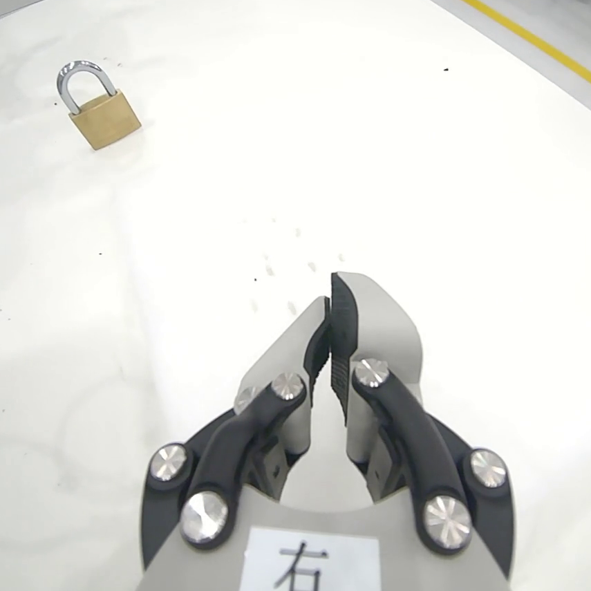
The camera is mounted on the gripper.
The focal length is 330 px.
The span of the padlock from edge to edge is 4.2cm.
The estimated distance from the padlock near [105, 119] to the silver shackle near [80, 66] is 4.1cm.
